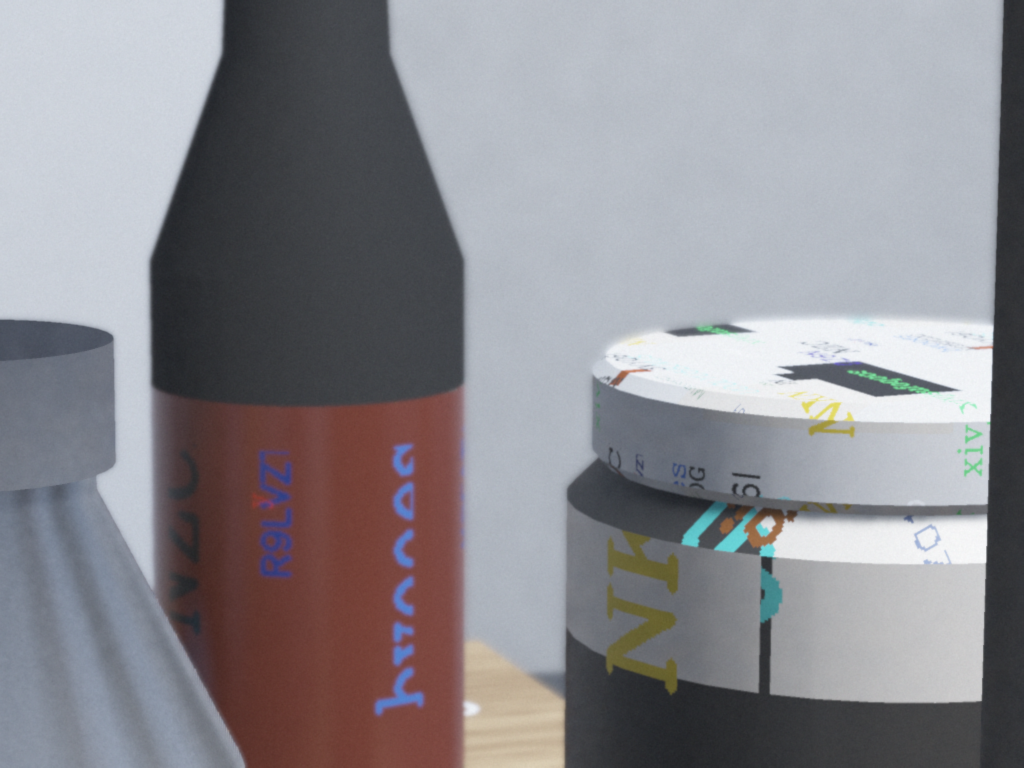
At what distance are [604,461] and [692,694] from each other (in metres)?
0.04

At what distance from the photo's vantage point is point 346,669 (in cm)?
57.7

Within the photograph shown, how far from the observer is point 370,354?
1.869 ft

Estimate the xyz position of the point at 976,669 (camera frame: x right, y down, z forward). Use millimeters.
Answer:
(61, 37, 409)

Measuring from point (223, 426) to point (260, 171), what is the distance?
47mm

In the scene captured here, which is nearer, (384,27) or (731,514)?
(731,514)

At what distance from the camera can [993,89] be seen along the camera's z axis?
10.688ft

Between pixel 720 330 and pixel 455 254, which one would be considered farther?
pixel 455 254

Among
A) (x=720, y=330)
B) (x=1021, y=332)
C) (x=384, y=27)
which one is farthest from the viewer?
(x=384, y=27)

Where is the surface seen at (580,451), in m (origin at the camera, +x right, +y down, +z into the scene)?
(0.072, 0.071, 3.277)

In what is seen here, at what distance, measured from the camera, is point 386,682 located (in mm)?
581

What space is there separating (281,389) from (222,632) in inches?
1.88

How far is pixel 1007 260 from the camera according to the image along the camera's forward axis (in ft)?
1.01

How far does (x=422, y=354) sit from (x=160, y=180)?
42.5 cm

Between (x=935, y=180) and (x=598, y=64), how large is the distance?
375 millimetres

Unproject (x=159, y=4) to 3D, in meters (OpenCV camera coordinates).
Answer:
(-0.110, -0.118, 0.978)

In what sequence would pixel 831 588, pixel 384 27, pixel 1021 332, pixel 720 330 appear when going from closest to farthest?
1. pixel 1021 332
2. pixel 831 588
3. pixel 720 330
4. pixel 384 27

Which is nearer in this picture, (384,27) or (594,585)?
(594,585)

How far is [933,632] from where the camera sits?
0.41 metres

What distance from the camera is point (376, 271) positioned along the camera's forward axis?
1.864 feet

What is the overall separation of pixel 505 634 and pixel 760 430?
114.21 inches

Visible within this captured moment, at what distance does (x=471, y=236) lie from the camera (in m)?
3.23

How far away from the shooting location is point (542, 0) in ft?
10.49
